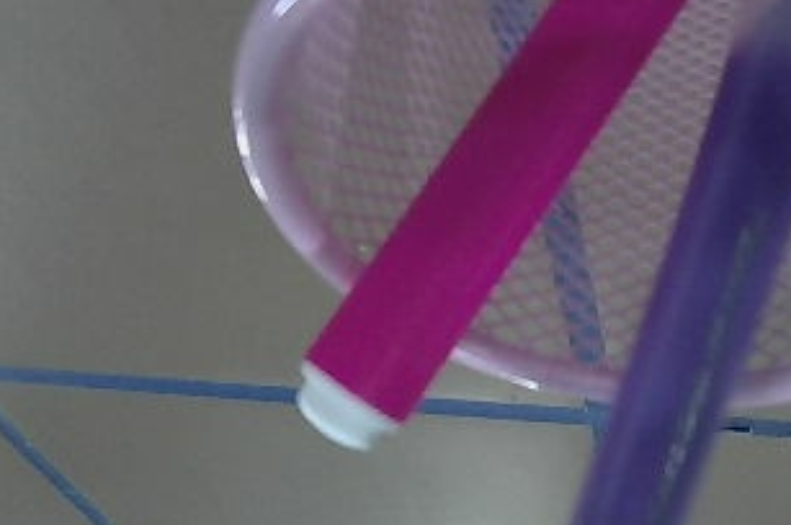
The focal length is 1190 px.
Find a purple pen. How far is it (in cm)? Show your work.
Pixel: (771, 111)
Edges: (642, 326), (742, 360)
Apparent size = sqrt((742 - 642)^2 + (360 - 326)^2) = 106 px
Actual size ≈ 1.3 cm
Distance from the camera = focal length * actual size / apparent size = 1190 * 1.3 / 106 = 14.6 cm
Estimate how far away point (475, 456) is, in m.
0.415
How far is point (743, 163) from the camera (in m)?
0.144
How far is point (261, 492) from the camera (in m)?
0.473
